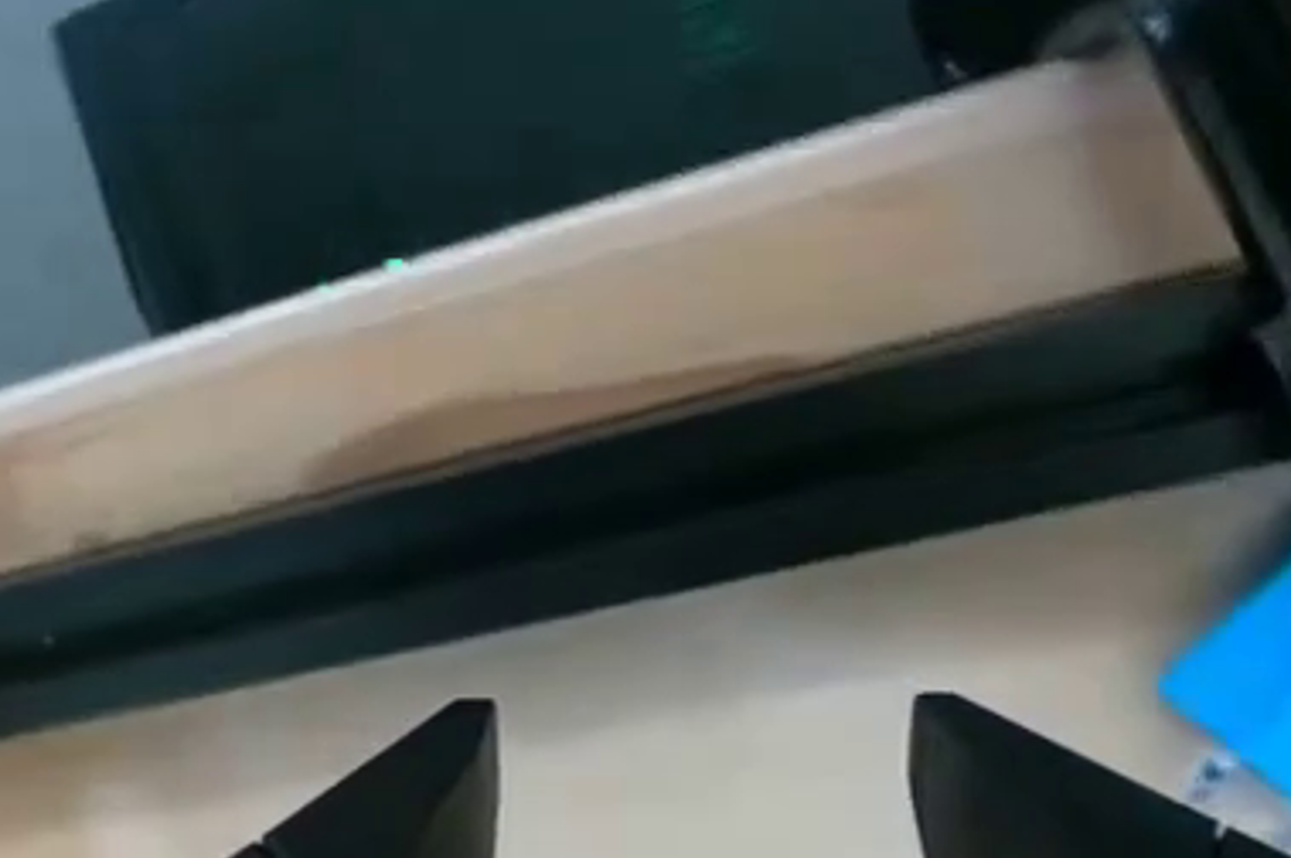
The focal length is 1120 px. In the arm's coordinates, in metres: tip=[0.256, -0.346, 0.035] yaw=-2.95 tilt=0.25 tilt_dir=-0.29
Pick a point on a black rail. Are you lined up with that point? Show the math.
Black rail: at (556, 519)
Spot straight below the gripper: (769, 636)
Gap right in the picture ≈ -0.023 m
Gap up in the picture ≈ 0.019 m
Picture right, in the arm's axes = (cos(yaw), sin(yaw)) = (cos(-2.95), sin(-2.95)) = (-0.982, -0.190)
Picture up, in the arm's axes = (-sin(yaw), cos(yaw)) = (0.190, -0.982)
Move = gap right · picture right + gap up · picture up = -0.023 · (-0.982, -0.190) + 0.019 · (0.190, -0.982) = (0.026, -0.014) m
Goal = tip + move = (0.256, -0.346) + (0.026, -0.014) = (0.282, -0.360) m
Distance to move = √(0.026² + (-0.014)²) = 0.030 m
Lined up (within 0.02 m)? 0.030 ≥ 0.02, so no
